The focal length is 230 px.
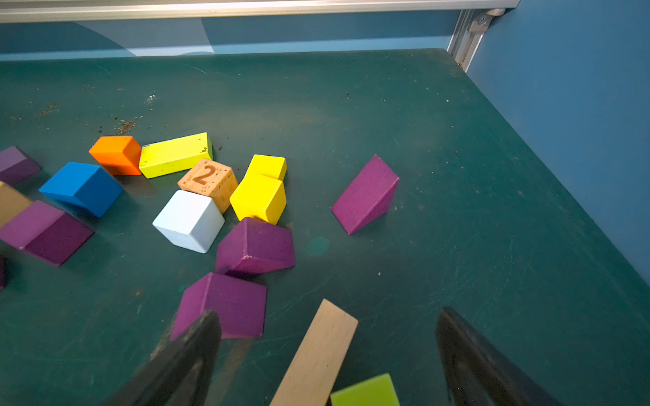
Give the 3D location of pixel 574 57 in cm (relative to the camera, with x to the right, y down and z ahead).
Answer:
(25.4, -13.8, 23.5)

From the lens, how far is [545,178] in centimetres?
24.0

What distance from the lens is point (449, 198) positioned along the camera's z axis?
0.722ft

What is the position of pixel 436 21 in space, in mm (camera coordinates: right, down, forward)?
(177, -268, 362)

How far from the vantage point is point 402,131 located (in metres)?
0.273

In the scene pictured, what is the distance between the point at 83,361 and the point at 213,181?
125 millimetres

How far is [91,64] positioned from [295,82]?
311mm

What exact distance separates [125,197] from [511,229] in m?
0.339

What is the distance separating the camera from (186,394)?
84 millimetres

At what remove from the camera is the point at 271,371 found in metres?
0.142

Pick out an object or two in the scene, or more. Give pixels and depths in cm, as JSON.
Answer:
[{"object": "pale wooden slat", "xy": [313, 356], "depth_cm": 13.4}, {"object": "wedge", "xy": [364, 195], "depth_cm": 18.8}]

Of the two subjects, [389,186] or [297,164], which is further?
[297,164]

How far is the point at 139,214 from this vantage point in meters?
0.198

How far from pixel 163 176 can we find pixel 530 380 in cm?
27.2

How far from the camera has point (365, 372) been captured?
143 mm

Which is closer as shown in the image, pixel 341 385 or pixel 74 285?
pixel 341 385

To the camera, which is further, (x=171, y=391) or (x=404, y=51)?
(x=404, y=51)

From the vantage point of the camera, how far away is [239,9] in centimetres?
29.6
